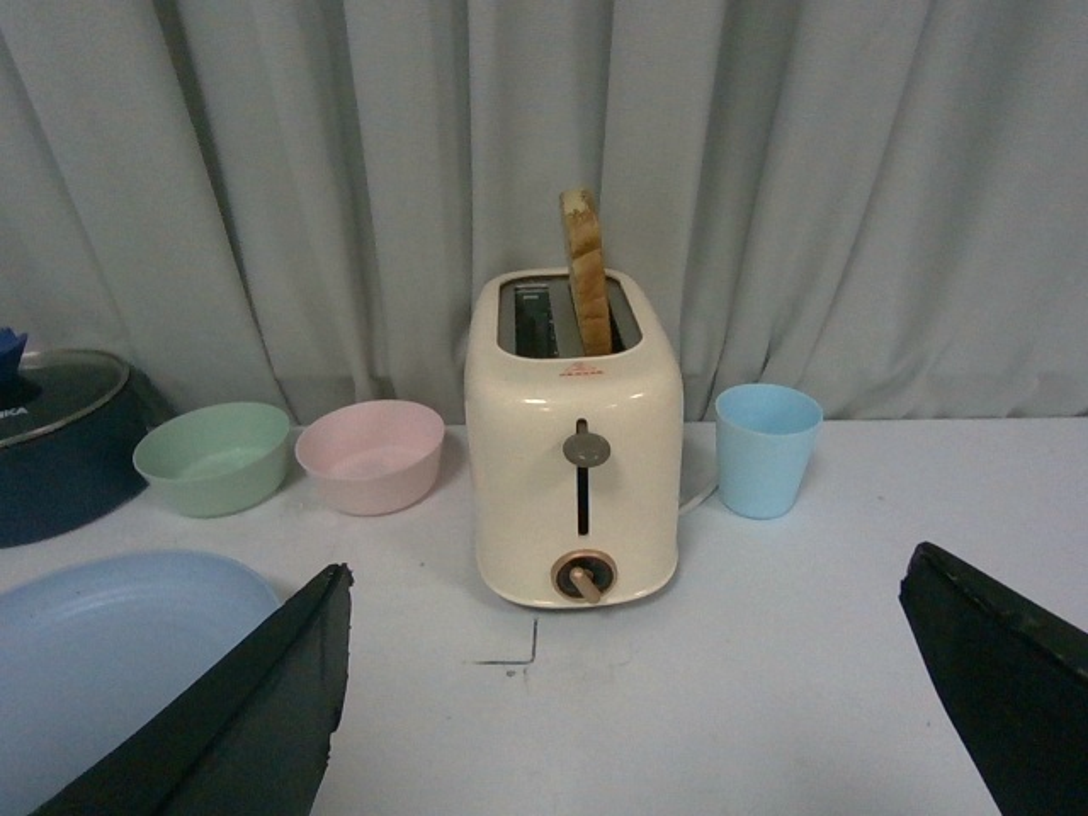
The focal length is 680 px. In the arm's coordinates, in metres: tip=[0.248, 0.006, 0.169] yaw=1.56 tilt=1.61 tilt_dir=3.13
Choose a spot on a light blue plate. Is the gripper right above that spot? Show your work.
Light blue plate: pixel (107, 638)
Where the gripper would land: below the image
Gap right in the image ≈ -0.281 m
Gap up in the image ≈ 0.220 m
Image right, in the arm's axes = (cos(yaw), sin(yaw)) = (cos(1.56), sin(1.56)) = (0.011, 1.000)
Image up, in the arm's axes = (-sin(yaw), cos(yaw)) = (-1.000, 0.011)
Move = gap right · image right + gap up · image up = -0.281 · (0.011, 1.000) + 0.220 · (-1.000, 0.011) = (-0.223, -0.279) m
Goal = tip + move = (0.248, 0.006) + (-0.223, -0.279) = (0.025, -0.273) m
Length of the move = √((-0.223)² + (-0.279)²) = 0.357 m
Lined up (within 0.02 m)? 0.357 ≥ 0.02, so no
